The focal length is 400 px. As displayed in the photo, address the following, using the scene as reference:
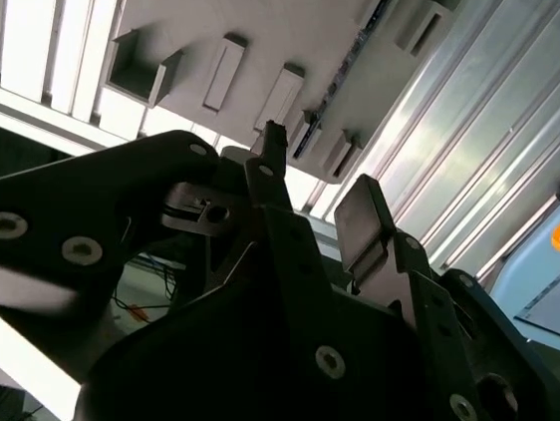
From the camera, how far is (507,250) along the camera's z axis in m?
0.386

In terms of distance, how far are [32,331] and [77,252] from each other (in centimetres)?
1.4

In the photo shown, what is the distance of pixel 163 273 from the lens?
132.4cm

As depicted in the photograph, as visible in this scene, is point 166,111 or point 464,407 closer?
point 464,407

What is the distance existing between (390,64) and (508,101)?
4.09 inches

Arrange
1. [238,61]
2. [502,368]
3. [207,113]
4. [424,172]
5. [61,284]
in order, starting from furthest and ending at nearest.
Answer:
[424,172] → [207,113] → [238,61] → [502,368] → [61,284]

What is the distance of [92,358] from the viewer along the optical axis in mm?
67

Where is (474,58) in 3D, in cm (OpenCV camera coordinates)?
(14.7, -11.4, 28.8)

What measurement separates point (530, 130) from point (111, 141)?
355 mm

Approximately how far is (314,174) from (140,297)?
1.223 m

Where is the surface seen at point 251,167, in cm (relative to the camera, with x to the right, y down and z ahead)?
(-0.8, -1.3, 11.7)

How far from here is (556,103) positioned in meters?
0.303

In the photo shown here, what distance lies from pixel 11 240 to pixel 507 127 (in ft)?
1.147

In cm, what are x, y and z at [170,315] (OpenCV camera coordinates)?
(-1.9, 1.9, 7.1)

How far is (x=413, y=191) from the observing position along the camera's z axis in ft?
1.162

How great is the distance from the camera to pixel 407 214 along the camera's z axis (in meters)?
0.369

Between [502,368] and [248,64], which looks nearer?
[502,368]

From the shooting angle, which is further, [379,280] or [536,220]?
[536,220]

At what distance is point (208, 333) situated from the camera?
0.231 feet

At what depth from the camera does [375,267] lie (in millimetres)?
126

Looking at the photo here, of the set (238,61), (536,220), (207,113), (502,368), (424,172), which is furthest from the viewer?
(536,220)

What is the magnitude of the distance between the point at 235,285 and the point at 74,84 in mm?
302

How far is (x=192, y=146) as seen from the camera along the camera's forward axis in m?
0.110
